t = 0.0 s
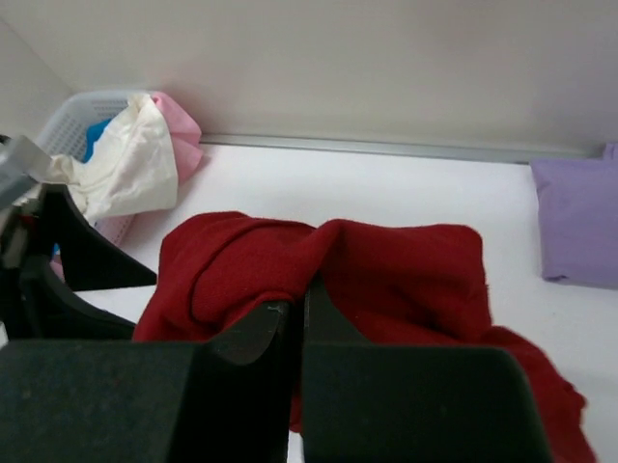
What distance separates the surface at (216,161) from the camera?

approx. 734 millimeters

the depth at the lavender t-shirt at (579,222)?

approx. 488 millimeters

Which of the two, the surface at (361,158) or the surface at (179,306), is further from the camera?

the surface at (361,158)

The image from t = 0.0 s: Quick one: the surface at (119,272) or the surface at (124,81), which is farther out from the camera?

the surface at (124,81)

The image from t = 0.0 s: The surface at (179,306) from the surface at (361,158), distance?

approx. 577 millimeters

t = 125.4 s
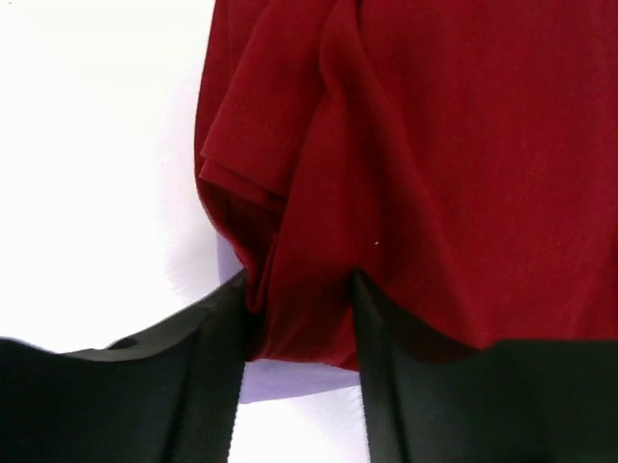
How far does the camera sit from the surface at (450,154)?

approx. 147 millimeters

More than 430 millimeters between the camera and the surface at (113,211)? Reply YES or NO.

NO

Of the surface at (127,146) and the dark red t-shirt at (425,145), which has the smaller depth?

the dark red t-shirt at (425,145)

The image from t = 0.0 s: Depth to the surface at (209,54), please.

approx. 604 millimeters

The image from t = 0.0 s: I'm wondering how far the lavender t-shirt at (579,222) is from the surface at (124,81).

approx. 799 millimeters

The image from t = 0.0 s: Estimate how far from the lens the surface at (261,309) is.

approx. 101 millimeters

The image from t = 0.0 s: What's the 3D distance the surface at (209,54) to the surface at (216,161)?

approx. 199 millimeters

